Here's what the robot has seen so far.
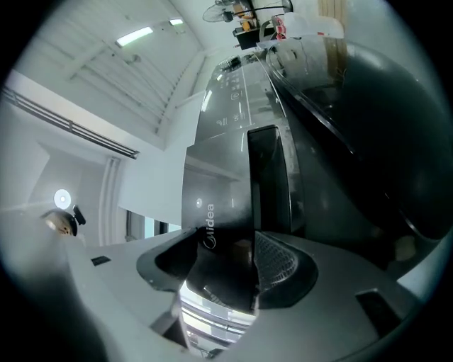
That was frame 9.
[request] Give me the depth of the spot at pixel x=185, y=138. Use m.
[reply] 1.59
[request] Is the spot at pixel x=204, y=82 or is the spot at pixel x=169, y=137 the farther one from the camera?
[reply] spot at pixel x=204, y=82
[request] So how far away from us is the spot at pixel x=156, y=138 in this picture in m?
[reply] 1.58
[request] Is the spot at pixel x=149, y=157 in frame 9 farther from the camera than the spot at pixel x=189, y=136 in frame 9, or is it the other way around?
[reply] spot at pixel x=149, y=157 in frame 9
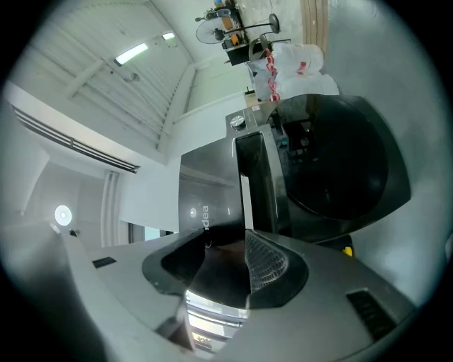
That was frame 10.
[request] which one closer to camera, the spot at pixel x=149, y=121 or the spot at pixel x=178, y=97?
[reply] spot at pixel x=149, y=121
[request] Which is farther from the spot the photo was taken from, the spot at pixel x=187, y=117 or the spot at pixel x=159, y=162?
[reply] spot at pixel x=187, y=117
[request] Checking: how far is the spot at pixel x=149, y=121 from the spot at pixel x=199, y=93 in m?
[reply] 1.79
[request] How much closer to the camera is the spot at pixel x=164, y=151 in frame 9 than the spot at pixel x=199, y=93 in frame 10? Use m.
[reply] 0.89
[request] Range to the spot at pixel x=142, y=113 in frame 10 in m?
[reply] 1.63
